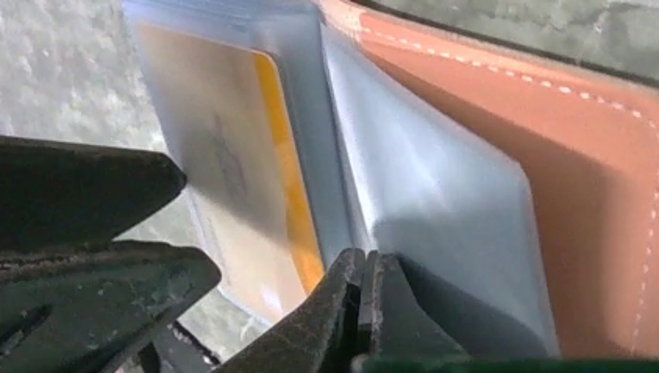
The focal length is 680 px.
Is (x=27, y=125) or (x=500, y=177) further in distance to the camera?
(x=27, y=125)

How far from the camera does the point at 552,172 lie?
0.10m

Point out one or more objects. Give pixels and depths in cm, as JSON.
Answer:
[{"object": "raised pocket leaf", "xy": [441, 203], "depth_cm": 11.3}]

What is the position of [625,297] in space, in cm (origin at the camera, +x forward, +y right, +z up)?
(9.7, 4.4, -1.7)

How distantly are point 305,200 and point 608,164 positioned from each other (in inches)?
2.81

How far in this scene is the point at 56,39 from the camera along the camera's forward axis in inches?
10.55

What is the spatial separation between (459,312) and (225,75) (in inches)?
2.81

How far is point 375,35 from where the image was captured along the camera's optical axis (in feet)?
0.39

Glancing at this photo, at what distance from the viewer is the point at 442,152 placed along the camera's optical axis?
0.11 m

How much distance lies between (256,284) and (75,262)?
5.7cm

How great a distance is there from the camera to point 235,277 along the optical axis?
19.8cm

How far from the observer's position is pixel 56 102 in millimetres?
306

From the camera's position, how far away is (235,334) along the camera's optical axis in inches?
10.55

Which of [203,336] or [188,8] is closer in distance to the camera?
[188,8]

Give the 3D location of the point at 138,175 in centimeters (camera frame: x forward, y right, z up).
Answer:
(18.2, -4.9, 0.3)

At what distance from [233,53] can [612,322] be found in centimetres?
9.0

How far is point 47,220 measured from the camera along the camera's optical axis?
0.18 m

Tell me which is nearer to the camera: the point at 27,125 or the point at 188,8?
the point at 188,8
